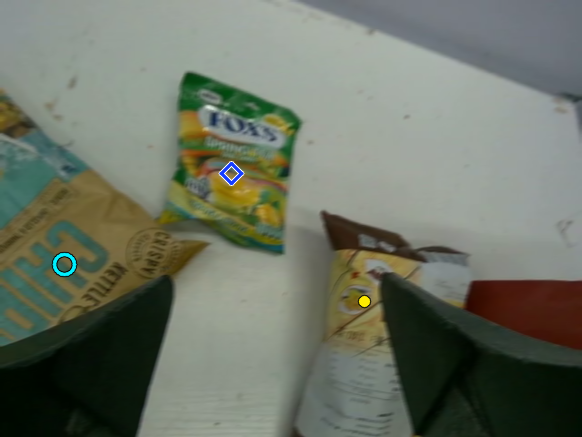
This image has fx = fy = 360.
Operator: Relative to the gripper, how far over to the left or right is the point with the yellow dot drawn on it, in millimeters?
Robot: 66 mm to the right
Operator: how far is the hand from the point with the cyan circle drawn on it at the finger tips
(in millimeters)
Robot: 210 mm
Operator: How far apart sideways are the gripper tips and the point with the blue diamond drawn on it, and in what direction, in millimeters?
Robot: 55 mm to the left
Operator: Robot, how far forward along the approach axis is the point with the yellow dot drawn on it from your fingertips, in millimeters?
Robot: 69 mm
